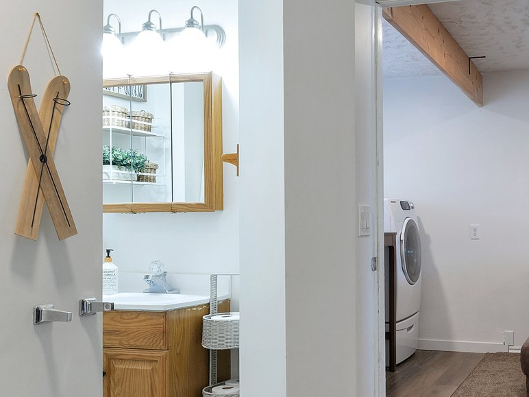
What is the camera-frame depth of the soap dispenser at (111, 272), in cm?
315.4
